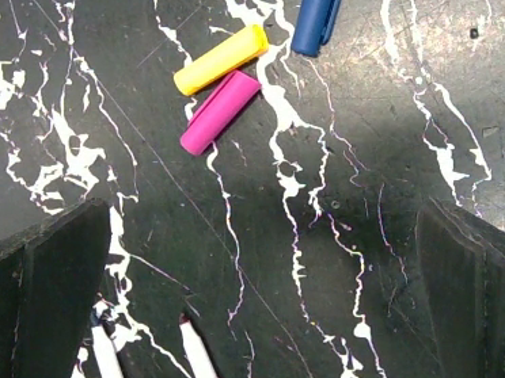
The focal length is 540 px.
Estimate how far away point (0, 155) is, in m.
0.252
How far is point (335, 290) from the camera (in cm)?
22.8
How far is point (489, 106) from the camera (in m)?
0.210
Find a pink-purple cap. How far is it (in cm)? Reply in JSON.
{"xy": [238, 88], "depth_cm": 21.8}
